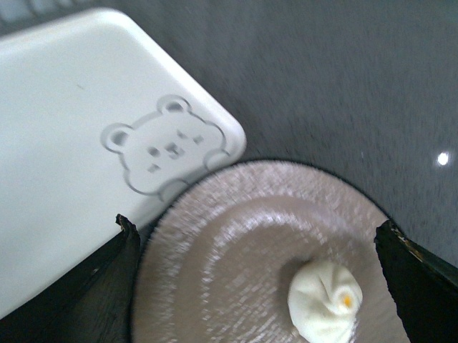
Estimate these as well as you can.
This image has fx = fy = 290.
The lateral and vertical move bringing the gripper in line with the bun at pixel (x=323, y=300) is 0.058 m right and 0.106 m down.
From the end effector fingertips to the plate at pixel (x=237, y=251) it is 0.125 m.
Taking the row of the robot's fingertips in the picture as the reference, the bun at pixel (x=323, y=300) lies below it.
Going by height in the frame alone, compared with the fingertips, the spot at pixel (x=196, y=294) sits lower.
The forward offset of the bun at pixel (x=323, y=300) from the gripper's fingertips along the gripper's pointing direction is 0.051 m.
